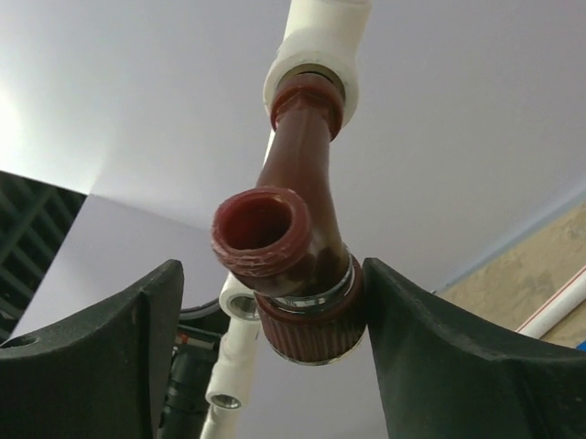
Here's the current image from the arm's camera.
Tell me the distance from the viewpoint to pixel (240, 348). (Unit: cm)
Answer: 33.3 cm.
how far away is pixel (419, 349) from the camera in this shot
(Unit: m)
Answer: 0.091 m.
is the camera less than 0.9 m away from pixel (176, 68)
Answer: Yes.
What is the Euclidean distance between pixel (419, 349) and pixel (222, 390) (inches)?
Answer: 11.4 in.
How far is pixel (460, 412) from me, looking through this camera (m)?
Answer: 0.072 m.
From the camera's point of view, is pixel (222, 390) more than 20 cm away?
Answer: Yes.
